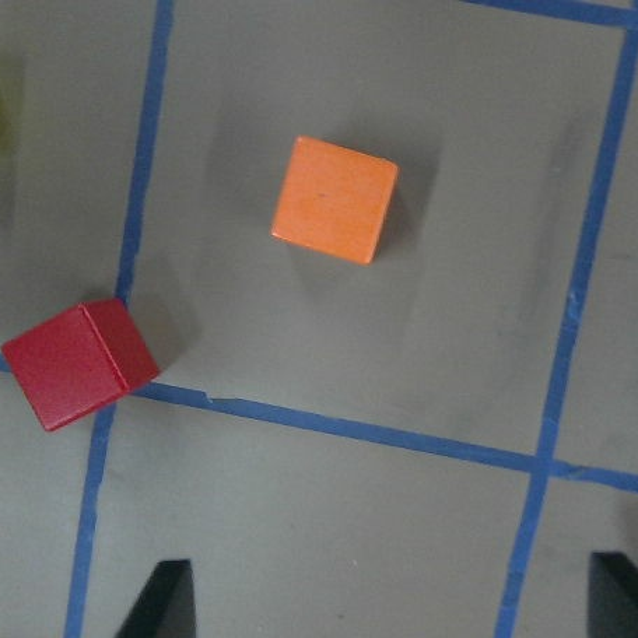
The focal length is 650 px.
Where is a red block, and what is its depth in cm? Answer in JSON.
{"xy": [86, 357], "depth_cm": 31.3}
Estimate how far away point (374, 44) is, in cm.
33.9
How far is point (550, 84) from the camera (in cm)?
33.7
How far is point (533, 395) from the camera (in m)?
0.35
